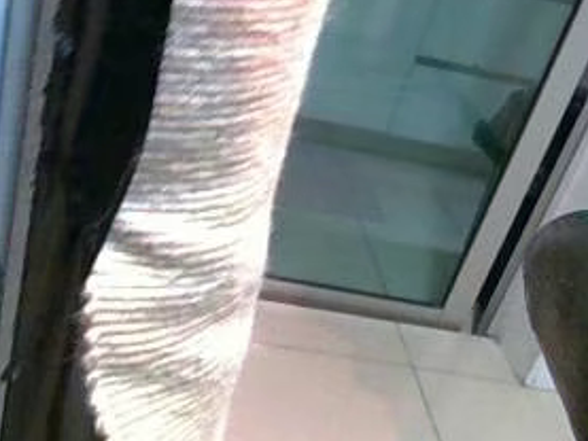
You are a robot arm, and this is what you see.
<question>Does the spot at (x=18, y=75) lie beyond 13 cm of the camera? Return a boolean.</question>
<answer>false</answer>
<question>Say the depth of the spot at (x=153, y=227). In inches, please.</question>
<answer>4.4 in</answer>
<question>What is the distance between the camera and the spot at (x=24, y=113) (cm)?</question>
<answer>10.2 cm</answer>
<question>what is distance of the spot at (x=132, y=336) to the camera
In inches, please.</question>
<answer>4.7 in</answer>
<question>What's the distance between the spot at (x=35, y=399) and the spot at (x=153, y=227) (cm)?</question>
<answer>3.2 cm</answer>
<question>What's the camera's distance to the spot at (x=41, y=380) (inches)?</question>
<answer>4.7 in</answer>
